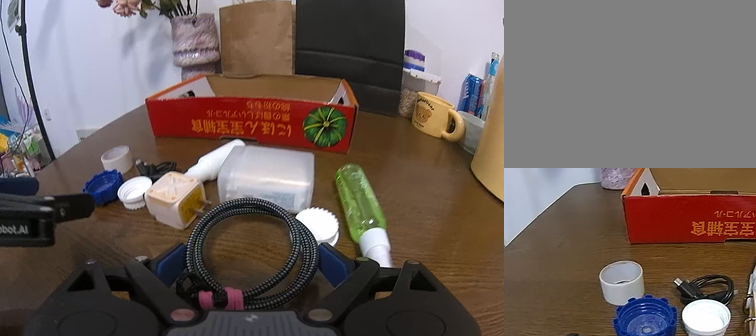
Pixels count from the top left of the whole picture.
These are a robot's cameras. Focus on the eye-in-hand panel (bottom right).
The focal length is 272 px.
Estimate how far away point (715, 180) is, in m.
0.533
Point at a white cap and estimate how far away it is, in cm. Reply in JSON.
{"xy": [705, 319], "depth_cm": 22.3}
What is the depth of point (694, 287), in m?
0.265
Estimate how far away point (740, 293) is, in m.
0.274
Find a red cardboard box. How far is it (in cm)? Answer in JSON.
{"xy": [739, 222], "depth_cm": 34.6}
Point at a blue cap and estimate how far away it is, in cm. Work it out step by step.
Position in the image: (645, 326)
Opposite edges: (615, 330), (677, 317)
Apparent size = sqrt((677 - 615)^2 + (330 - 317)^2) = 63 px
Real size ≈ 5.2 cm
Depth = focal length * real size / apparent size = 272 * 5.2 / 63 = 22.5 cm
